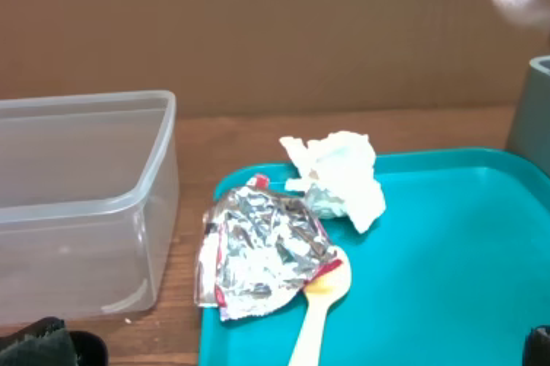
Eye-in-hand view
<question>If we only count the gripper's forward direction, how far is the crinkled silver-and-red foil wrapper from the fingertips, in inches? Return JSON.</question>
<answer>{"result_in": 7.6}</answer>
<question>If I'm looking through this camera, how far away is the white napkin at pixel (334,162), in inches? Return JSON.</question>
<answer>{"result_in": 15.2}</answer>
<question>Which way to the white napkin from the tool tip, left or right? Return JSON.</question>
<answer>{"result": "right"}</answer>
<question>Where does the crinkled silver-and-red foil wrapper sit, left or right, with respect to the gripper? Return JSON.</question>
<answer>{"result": "left"}</answer>
